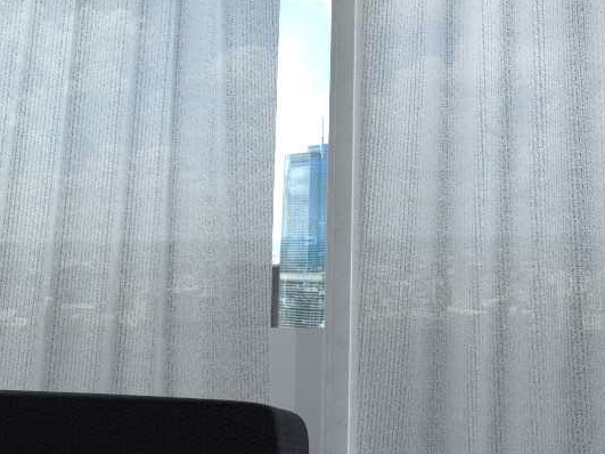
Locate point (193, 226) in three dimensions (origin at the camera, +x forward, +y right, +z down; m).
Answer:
(2.03, -0.22, 0.00)

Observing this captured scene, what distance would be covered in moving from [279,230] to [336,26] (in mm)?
459

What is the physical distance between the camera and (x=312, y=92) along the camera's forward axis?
217cm

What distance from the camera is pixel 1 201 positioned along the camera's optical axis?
216 cm

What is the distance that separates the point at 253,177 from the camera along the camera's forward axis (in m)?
2.03

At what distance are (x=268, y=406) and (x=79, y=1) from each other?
125 centimetres

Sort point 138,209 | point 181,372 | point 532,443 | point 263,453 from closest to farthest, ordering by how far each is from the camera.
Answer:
1. point 263,453
2. point 532,443
3. point 181,372
4. point 138,209

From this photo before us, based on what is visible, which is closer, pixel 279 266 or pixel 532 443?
pixel 532 443

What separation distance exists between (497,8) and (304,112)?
46cm

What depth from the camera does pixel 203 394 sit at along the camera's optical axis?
1958 millimetres

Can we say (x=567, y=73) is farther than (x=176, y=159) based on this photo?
No

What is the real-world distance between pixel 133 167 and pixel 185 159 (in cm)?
12

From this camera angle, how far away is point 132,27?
2209 mm

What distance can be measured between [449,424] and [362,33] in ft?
2.53

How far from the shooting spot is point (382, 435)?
1.82 m

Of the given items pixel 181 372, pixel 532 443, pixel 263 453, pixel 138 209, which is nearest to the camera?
pixel 263 453

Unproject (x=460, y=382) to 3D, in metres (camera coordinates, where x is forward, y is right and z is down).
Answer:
(1.81, 0.28, 0.27)

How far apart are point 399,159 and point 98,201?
2.12 ft

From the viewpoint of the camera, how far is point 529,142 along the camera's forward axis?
191 centimetres

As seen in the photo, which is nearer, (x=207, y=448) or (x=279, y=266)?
(x=207, y=448)

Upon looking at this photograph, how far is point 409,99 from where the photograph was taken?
199 centimetres

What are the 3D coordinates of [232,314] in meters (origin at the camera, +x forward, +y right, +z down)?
(1.98, -0.14, 0.17)

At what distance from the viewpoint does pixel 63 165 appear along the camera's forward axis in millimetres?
2094
